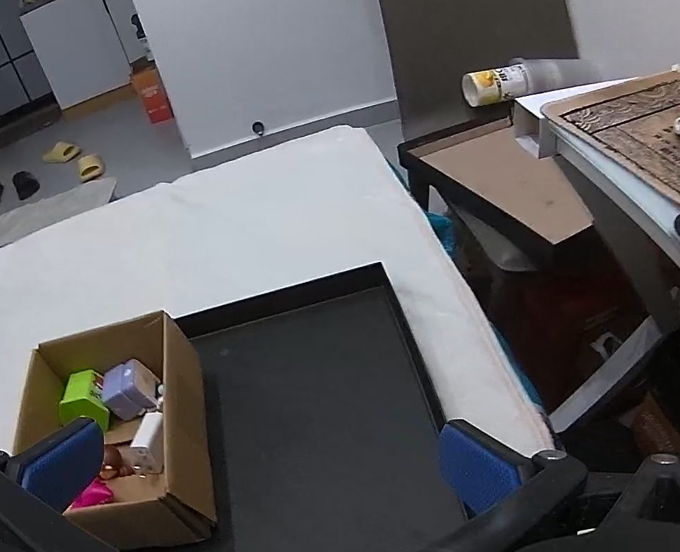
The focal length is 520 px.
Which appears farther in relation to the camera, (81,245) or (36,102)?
(36,102)

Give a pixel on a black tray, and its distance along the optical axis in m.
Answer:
(325, 396), 0.500 m

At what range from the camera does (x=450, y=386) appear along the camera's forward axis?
0.48 meters

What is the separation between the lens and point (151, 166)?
1991 mm

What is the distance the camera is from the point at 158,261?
0.72 m

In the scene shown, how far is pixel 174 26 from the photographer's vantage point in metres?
1.53

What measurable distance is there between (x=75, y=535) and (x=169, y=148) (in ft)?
7.29

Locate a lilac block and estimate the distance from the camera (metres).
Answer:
(127, 387), 0.473 metres

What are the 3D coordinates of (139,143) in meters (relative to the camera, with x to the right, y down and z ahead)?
(-0.895, -0.612, 2.195)

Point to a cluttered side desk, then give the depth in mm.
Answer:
(676,144), 320 mm

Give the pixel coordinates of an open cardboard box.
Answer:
(184,396)

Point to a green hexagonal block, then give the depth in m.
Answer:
[82, 396], 0.464 m

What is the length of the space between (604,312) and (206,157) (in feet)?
4.95

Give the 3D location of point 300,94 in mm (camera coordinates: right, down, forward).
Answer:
(-131, -660, 1808)

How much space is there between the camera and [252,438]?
1.561 ft

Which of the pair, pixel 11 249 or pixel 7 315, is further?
pixel 11 249

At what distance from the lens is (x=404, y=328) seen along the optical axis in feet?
1.72

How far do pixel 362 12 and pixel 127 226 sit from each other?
1.27m

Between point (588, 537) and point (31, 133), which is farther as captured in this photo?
point (31, 133)

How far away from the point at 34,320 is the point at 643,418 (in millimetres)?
956

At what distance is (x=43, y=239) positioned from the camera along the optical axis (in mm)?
841

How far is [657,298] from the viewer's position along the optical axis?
1.945 feet

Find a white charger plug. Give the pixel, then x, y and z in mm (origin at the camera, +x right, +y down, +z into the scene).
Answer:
(148,438), at (-171, 148, 433)
